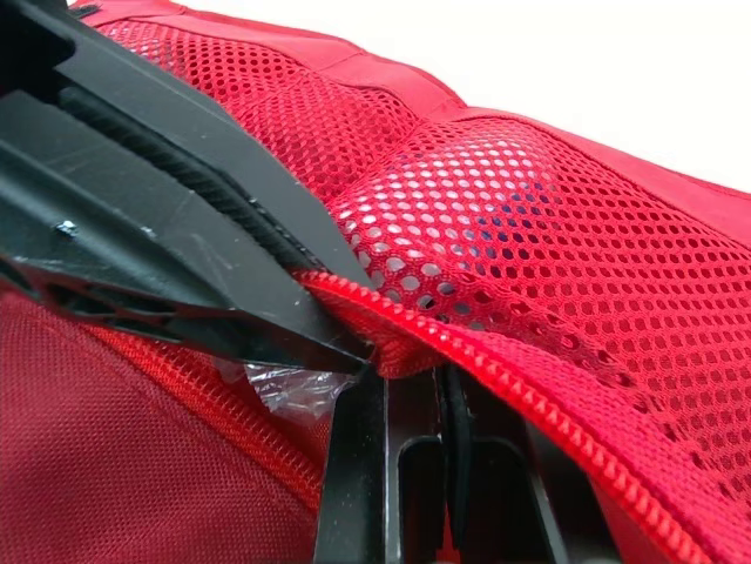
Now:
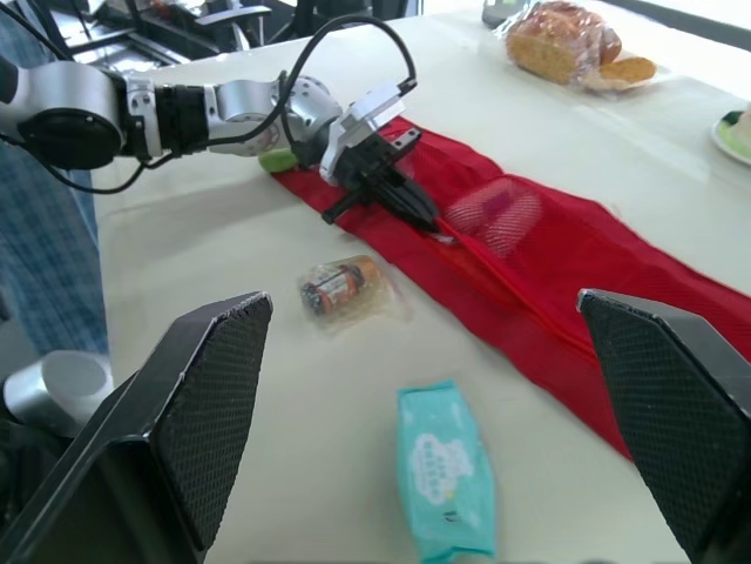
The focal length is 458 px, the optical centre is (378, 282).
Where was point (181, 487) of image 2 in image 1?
on the gripper
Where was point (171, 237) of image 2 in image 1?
out of view
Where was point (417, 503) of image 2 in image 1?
out of view
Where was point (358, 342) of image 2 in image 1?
out of view
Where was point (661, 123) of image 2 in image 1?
out of view
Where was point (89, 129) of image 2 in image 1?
out of view
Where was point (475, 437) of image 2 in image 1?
out of view
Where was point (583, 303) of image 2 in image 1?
on the gripper
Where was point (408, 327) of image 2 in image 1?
out of view
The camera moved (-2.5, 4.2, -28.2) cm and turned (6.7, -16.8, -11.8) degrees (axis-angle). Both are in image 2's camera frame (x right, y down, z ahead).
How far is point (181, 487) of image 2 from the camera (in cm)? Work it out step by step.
In image 1: it moves with the camera, so can't triangulate
Depth by eye ≈ 6.2 cm
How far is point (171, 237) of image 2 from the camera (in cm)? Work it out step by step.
In image 1: out of view, so can't triangulate
Depth by eye ≈ 43.4 cm
